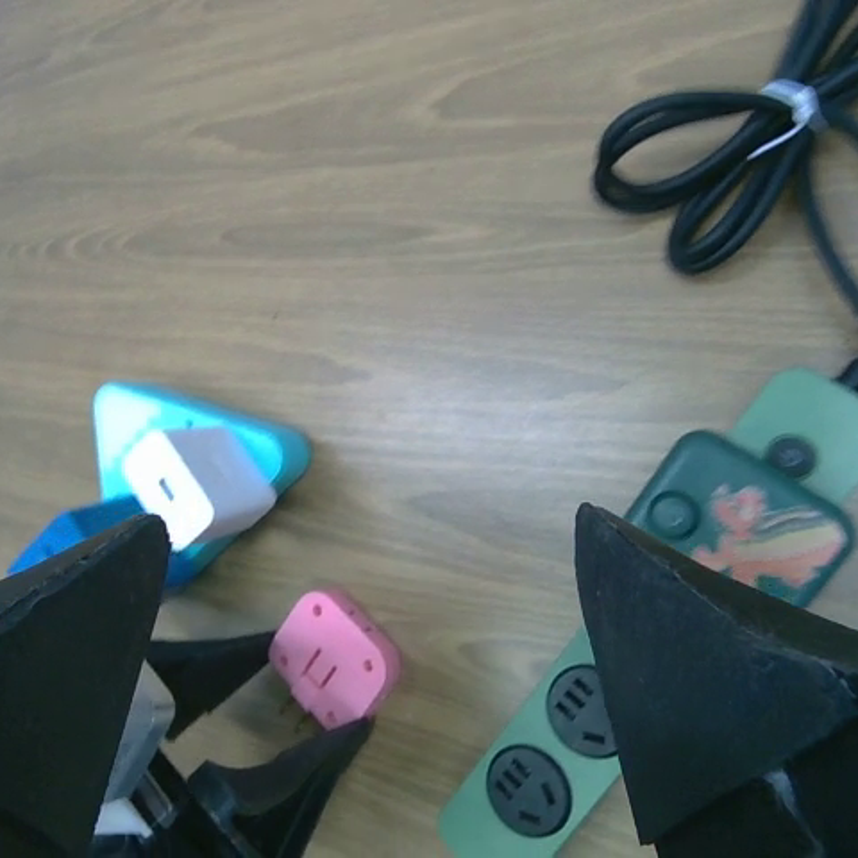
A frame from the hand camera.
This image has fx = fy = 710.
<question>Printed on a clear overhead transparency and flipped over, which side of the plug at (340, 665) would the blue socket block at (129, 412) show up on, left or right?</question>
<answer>right</answer>
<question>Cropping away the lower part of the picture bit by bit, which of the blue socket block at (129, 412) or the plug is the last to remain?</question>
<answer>the blue socket block</answer>
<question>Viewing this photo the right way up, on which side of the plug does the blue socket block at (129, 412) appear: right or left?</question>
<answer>left</answer>
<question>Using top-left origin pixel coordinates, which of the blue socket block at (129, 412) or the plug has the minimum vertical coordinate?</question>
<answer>the blue socket block</answer>
